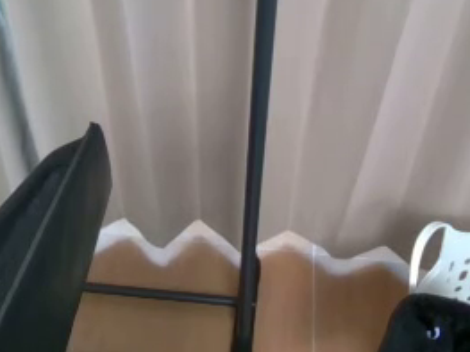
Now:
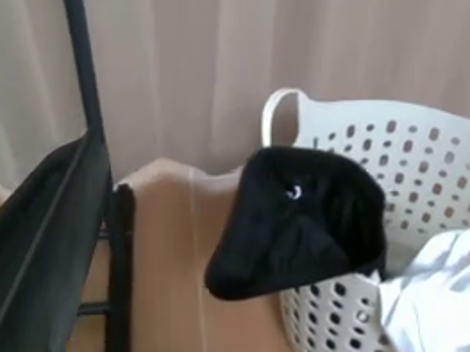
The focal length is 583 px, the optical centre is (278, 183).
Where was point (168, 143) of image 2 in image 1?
[299, 218]
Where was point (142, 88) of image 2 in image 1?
[285, 170]
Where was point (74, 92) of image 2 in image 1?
[224, 168]
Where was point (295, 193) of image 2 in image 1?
[435, 333]
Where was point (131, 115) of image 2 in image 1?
[271, 193]
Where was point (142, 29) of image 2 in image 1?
[296, 122]
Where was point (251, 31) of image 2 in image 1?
[400, 138]
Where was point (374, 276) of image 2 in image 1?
out of view
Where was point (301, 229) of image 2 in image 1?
out of view
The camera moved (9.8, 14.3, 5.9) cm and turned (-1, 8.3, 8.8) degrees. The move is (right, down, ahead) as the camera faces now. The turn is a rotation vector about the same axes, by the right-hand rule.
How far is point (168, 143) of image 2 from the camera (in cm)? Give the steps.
Match in image 1: (299, 218)
Lens distortion: small
With the camera's turn undone = (299, 218) rotated by (1, -8.3, -8.8) degrees = (219, 211)
Parallax in y = 211 - 143 = 68 px
Pixels from centre = 211 - 183 = 28 px
Depth = (focal length * move down - pixels from centre * move ahead) / parallax = (583 * 14.3 - 28 * 5.9) / 68 = (8336.9 - 165.2) / 68 = 8171.7 / 68 = 120.2 cm
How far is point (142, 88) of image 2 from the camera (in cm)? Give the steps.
Match in image 1: (285, 170)
Lens distortion: small
With the camera's turn undone = (285, 170) rotated by (1, -8.3, -8.8) degrees = (198, 165)
Parallax in y = 165 - 88 = 77 px
Pixels from centre = 165 - 183 = -18 px
Depth = (focal length * move down - pixels from centre * move ahead) / parallax = (583 * 14.3 - (-18) * 5.9) / 77 = (8336.9 - (-106.2)) / 77 = 8443.1 / 77 = 109.7 cm
